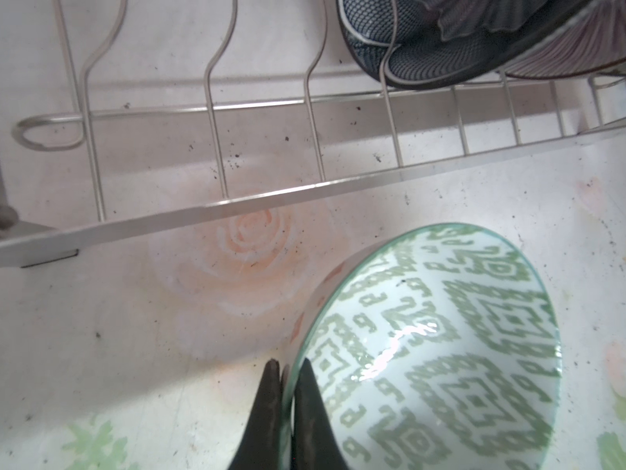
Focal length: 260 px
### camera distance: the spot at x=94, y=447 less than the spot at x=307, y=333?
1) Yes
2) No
2

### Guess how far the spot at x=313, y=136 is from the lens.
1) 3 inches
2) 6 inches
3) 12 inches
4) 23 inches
2

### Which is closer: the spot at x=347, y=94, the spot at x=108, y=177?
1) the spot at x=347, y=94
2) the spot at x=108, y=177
2

